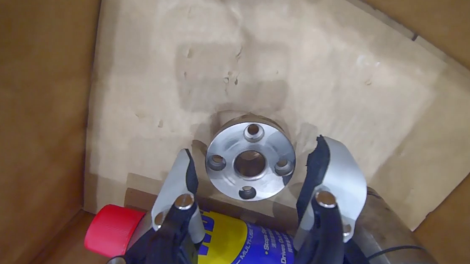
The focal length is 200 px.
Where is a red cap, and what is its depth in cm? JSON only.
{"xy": [112, 229], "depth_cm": 12.4}
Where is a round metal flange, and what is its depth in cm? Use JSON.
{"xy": [249, 164], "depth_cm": 13.0}
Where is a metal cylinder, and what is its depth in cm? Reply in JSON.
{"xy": [398, 257], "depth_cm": 9.7}
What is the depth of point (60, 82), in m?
0.104
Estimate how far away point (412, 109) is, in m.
0.127
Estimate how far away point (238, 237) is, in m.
0.132
